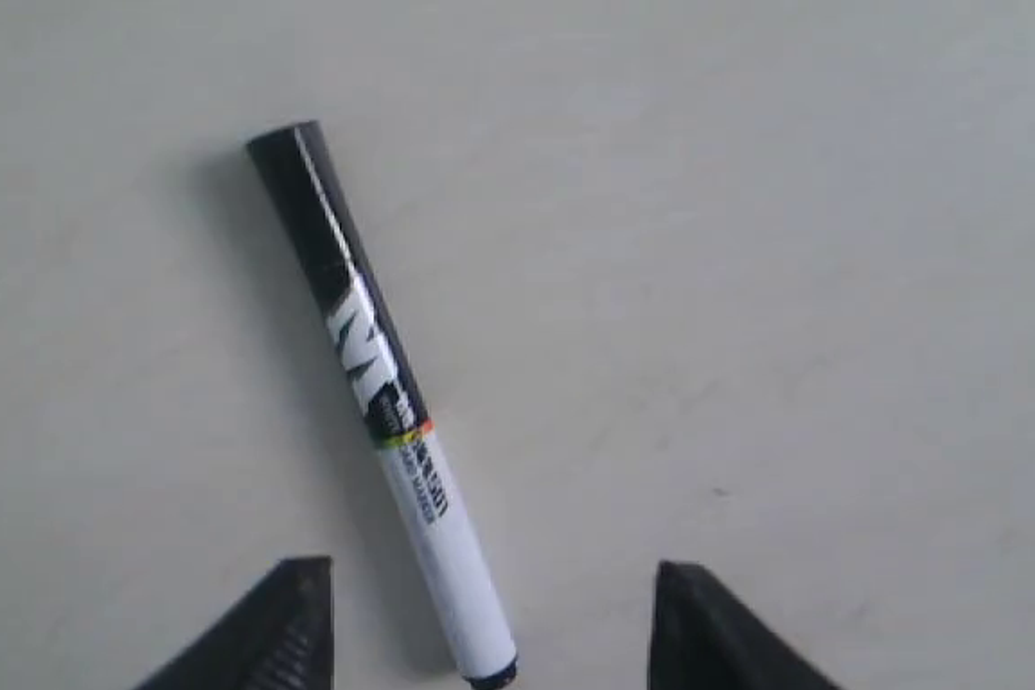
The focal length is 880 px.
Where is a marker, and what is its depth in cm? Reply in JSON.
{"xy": [293, 162], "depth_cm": 18.9}
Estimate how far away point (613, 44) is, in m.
0.196
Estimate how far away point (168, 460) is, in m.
0.214
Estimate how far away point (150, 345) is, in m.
0.207
